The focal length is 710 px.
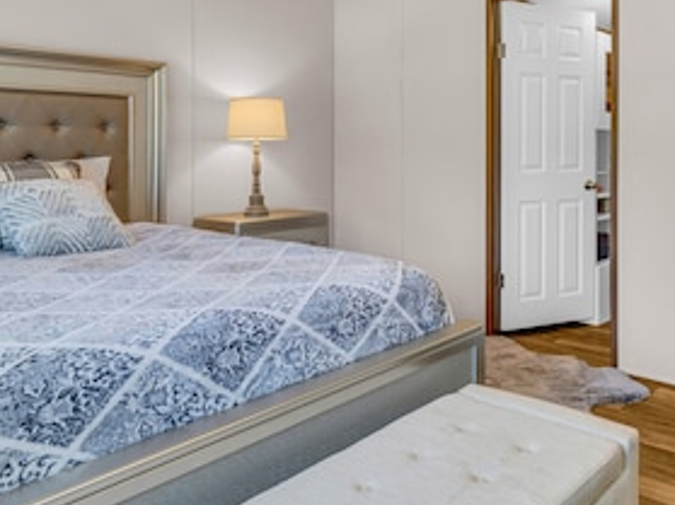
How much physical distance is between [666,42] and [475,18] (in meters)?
1.11

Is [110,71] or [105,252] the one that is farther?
[110,71]

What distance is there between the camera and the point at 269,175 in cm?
439

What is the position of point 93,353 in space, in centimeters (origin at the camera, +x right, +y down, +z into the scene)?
(-50, 20, 157)

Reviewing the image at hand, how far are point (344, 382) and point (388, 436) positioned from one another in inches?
8.9

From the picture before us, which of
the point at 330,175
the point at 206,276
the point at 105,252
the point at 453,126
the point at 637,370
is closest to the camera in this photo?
the point at 206,276

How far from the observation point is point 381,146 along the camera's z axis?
4370mm

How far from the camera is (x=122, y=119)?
3702 mm

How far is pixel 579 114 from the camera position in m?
4.22

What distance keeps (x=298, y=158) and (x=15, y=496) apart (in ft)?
10.8

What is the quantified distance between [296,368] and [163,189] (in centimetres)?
222

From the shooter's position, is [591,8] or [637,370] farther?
[591,8]

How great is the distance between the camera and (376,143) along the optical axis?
4.39 m

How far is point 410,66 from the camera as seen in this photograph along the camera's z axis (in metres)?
4.13

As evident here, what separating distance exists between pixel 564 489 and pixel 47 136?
2892mm

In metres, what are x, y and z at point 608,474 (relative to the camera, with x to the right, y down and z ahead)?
(0.60, 0.48, 1.62)

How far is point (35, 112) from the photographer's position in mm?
3411

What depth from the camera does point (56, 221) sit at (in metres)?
2.74

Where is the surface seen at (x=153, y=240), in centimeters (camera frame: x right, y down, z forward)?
(-74, -7, 301)

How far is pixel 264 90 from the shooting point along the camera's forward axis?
4.28m

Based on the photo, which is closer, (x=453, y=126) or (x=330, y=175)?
(x=453, y=126)

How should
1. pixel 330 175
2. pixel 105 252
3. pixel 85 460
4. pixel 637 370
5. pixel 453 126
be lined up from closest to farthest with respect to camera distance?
pixel 85 460, pixel 105 252, pixel 637 370, pixel 453 126, pixel 330 175

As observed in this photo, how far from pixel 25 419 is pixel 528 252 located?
10.3 ft
